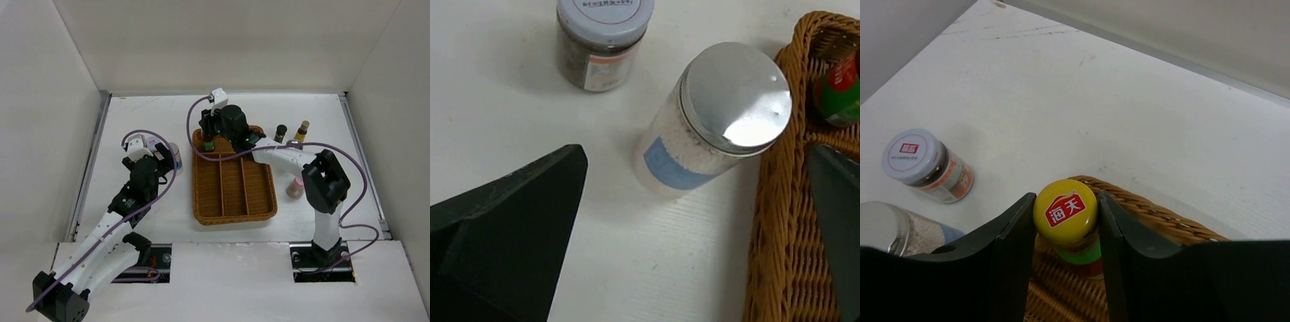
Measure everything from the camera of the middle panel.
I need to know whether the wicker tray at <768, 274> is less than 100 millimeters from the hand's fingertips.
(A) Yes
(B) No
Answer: (B)
